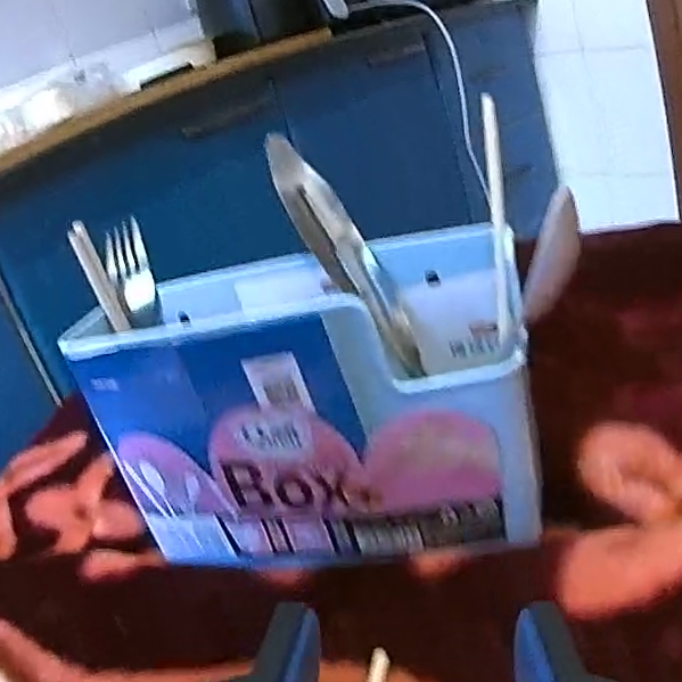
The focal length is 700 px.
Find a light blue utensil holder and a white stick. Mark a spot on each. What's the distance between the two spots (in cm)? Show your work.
Light blue utensil holder: pixel (262, 422), depth ≈ 25.5 cm
White stick: pixel (104, 289), depth ≈ 30.3 cm
Gap across the image ≈ 11.2 cm
Depth gap = 30.3 − 25.5 = 4.8 cm
Straight-line distance = √(gap across the image² + depth gap²) = √(11.2² + 4.8²) = 12.2 cm
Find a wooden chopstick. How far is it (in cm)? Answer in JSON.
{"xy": [376, 670], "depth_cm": 23.4}
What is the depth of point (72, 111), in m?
0.916
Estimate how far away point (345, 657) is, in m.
0.250
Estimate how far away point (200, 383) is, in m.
0.249
